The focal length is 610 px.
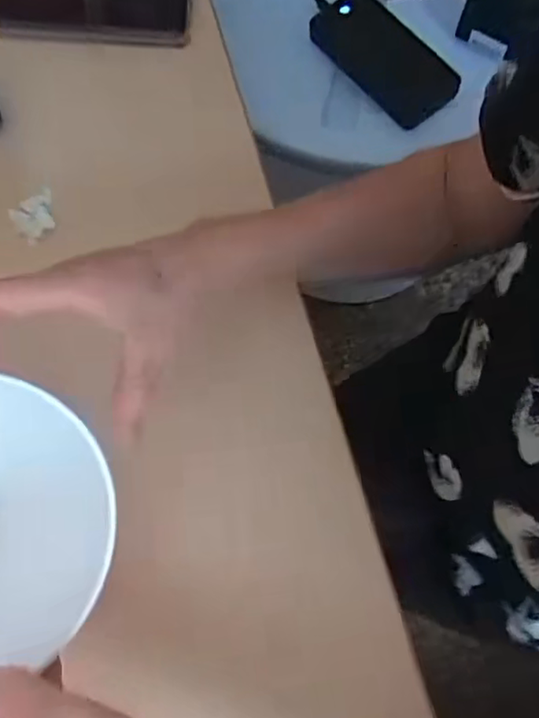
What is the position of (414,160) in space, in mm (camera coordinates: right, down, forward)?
(109, -149, 458)

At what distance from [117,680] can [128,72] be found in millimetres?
491

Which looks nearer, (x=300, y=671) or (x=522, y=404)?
(x=522, y=404)

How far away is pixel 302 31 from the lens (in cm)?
67.2

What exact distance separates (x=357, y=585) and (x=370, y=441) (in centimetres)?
15.1

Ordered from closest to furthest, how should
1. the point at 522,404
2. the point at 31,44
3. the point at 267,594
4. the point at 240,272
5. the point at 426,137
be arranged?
1. the point at 522,404
2. the point at 240,272
3. the point at 267,594
4. the point at 31,44
5. the point at 426,137

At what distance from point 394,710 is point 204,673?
140mm

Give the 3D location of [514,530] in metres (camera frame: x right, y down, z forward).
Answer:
(0.136, 0.096, 0.329)

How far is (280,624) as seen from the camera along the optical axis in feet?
1.478

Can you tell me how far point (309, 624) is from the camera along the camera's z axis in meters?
0.453

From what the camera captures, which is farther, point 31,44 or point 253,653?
point 31,44

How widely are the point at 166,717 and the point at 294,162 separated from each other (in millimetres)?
506

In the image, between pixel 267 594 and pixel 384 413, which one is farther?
pixel 384 413

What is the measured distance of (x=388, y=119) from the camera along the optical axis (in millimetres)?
618

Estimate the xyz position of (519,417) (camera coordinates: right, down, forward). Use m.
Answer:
(0.129, 0.030, 0.307)

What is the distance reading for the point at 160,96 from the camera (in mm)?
568

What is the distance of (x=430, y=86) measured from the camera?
24.96 inches

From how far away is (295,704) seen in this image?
1.405 ft

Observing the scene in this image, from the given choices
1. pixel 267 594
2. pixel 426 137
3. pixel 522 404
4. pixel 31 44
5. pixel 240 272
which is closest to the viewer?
pixel 522 404

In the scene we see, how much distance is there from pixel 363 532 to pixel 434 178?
27.6 centimetres

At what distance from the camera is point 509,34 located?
2.055ft

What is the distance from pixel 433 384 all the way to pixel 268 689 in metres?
0.298

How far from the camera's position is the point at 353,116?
62.2 cm
